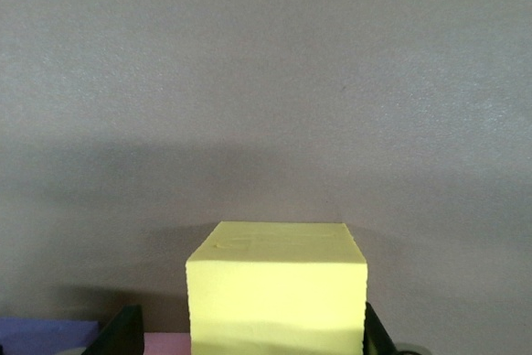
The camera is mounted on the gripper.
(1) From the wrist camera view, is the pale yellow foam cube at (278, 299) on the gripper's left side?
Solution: no
